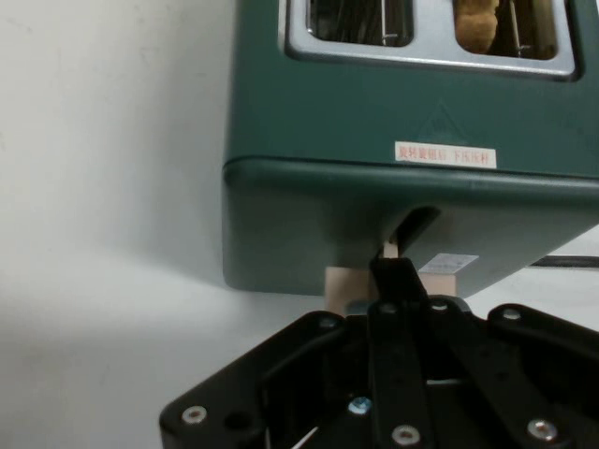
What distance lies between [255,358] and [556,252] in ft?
0.855

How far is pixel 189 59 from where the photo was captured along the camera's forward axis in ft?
1.154

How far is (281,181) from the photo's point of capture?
16.3 cm

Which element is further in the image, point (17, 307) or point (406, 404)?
point (17, 307)

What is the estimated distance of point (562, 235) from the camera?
7.70 inches

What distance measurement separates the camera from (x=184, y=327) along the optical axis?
29.6 cm

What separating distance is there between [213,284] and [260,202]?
0.468 ft

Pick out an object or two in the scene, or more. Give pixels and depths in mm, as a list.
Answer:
- pale knob (341,282): 206 mm

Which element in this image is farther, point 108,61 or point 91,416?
point 108,61

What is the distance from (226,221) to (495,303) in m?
0.188

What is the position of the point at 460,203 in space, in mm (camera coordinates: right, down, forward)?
(48, -6, 170)

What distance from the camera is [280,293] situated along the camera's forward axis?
0.301 meters

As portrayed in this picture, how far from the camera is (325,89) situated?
16.9 cm

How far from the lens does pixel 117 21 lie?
35.5 cm

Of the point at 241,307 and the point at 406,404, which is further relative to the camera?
the point at 241,307

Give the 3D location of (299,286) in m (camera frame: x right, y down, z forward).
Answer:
(0.000, 0.032, 0.284)

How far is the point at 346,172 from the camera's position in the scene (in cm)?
16.3

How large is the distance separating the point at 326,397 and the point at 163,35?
28.4 centimetres
